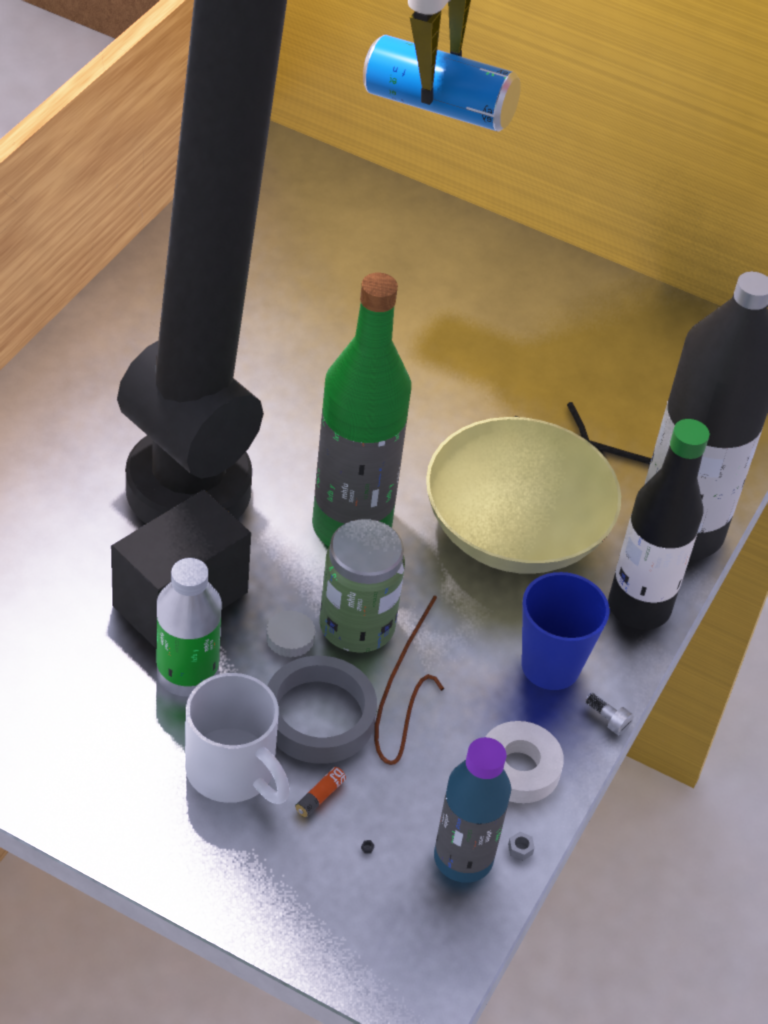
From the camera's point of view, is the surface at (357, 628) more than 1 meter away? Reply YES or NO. YES
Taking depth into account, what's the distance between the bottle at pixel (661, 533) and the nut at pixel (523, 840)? 0.29 meters
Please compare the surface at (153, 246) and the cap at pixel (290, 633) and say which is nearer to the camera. The cap at pixel (290, 633)
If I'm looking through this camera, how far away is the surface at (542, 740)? 1.67 meters
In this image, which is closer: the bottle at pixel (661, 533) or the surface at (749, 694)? The bottle at pixel (661, 533)
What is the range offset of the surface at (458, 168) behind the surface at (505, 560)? 0.39 meters
